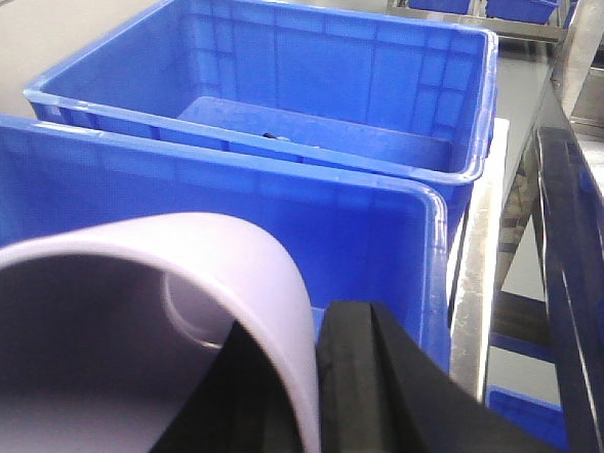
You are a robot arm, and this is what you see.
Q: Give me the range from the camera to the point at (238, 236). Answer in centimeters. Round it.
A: Approximately 12 cm
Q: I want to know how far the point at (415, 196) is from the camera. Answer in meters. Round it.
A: Approximately 0.37 m
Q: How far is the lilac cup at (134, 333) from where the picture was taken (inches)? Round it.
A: Approximately 6 in
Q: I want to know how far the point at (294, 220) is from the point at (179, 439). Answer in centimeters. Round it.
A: Approximately 34 cm
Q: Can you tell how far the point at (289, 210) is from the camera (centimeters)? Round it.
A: Approximately 41 cm
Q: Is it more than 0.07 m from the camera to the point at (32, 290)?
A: Yes
